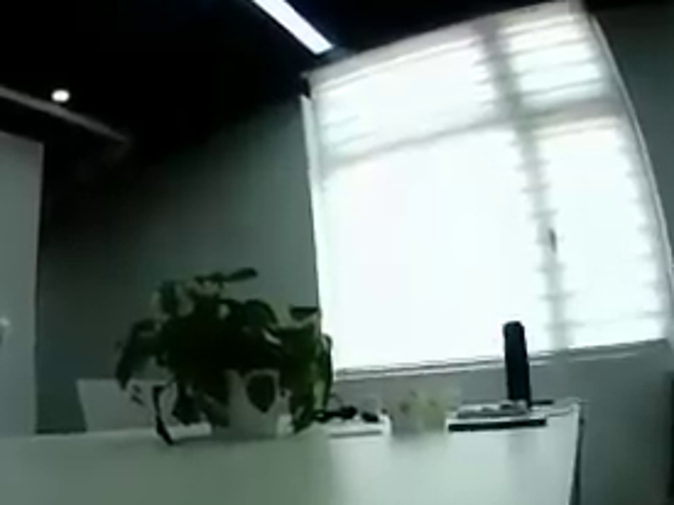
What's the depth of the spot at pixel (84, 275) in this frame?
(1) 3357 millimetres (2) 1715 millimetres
(1) 3357 millimetres
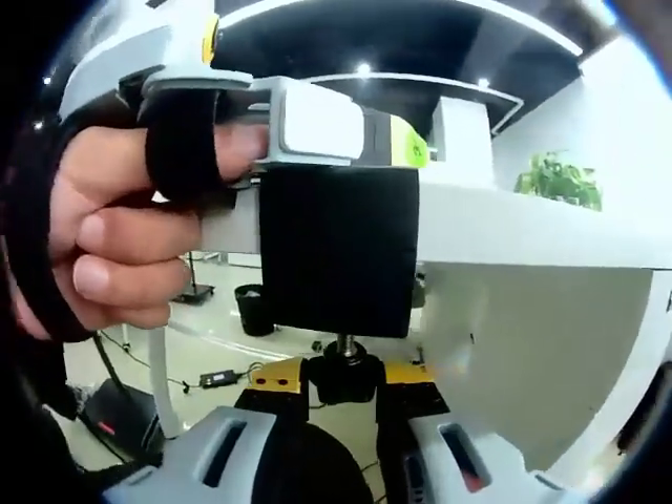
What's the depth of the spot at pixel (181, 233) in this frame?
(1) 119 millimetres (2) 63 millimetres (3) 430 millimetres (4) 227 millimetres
(2) 63 millimetres
